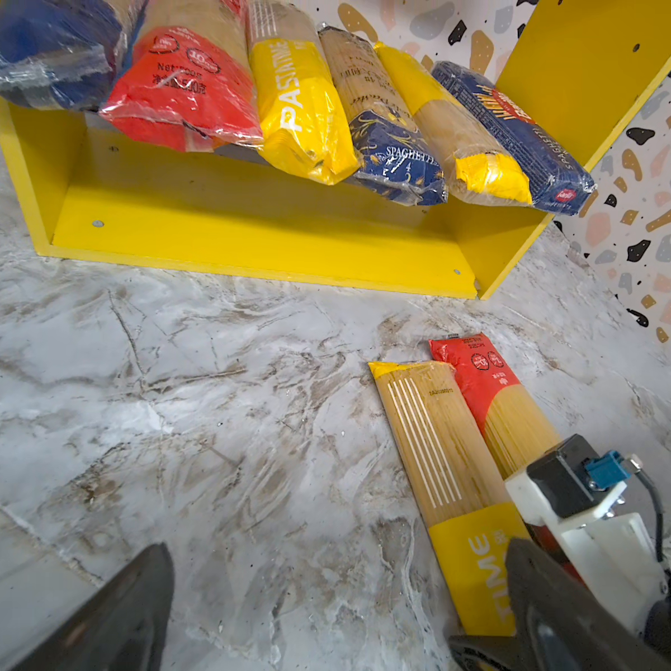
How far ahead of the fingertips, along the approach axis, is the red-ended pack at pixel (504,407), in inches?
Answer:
9.7 in
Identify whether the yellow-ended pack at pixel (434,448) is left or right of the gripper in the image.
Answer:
Right
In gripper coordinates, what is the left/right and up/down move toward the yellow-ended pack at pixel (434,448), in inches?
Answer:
Right 3.2 in and down 5.0 in
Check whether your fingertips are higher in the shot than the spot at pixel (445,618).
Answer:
Yes
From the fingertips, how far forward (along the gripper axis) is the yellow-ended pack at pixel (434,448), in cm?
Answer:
19.5 cm
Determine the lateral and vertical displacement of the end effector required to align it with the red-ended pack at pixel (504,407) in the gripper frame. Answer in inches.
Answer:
Right 6.4 in and down 4.8 in
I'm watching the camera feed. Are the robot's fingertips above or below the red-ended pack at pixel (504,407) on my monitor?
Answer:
Below
